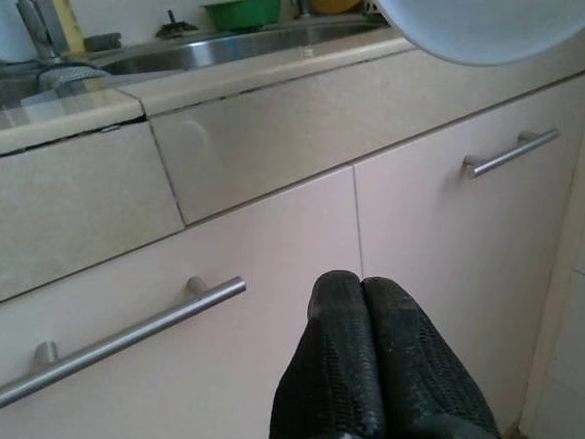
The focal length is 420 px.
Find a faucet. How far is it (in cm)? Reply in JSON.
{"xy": [51, 49], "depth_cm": 55.8}
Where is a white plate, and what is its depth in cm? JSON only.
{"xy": [466, 31], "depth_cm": 20.5}
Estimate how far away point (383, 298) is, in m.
0.081
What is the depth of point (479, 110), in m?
0.429
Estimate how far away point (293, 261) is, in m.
0.354
